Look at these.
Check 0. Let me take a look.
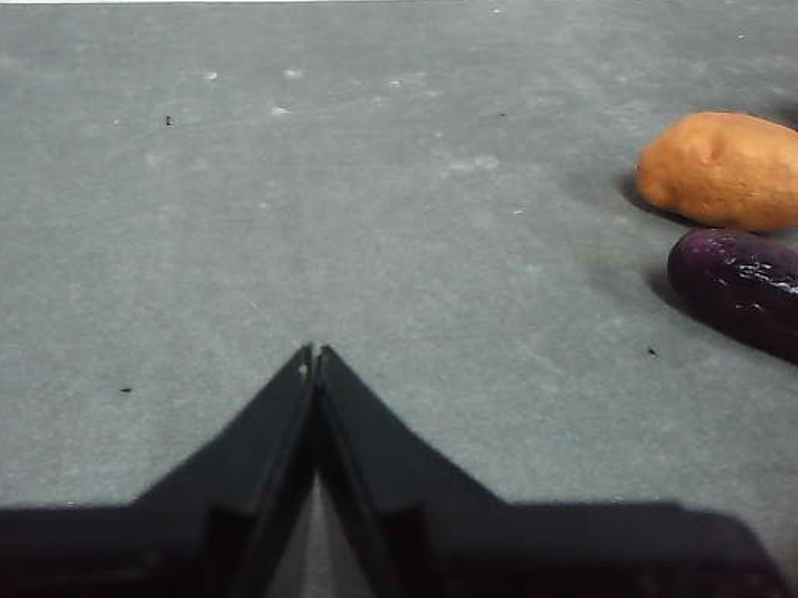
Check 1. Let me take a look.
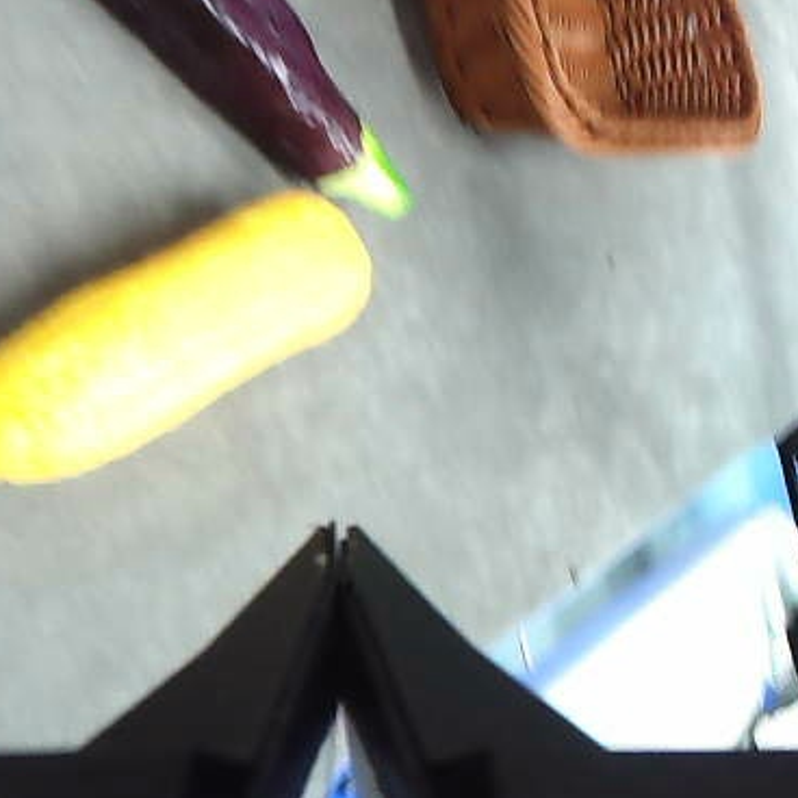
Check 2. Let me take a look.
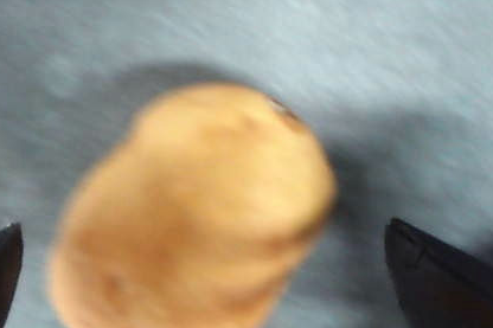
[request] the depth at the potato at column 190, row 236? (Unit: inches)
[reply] That's 5.2 inches.
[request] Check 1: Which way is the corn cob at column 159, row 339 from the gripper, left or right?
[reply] I'm going with left.
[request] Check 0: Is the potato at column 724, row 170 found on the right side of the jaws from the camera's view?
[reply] Yep
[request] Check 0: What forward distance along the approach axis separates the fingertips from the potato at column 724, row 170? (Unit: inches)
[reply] The potato at column 724, row 170 is 8.9 inches ahead.
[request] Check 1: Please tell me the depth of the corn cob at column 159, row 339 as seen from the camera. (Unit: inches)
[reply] Maybe 9.4 inches.
